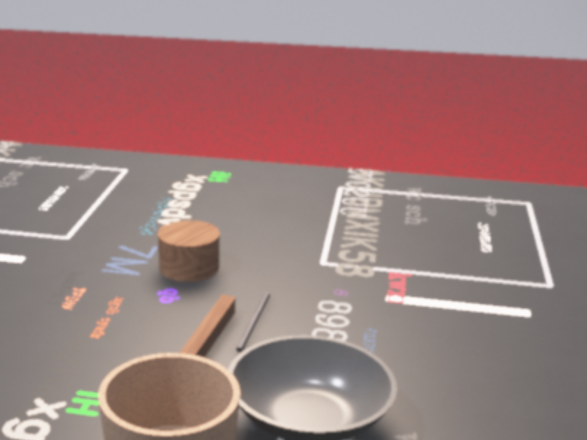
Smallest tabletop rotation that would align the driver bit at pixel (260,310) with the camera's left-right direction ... 78 degrees
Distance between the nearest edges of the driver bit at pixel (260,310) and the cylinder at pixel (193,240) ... 5.0 cm
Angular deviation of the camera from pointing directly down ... 66 degrees
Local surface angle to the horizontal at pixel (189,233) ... 0 degrees
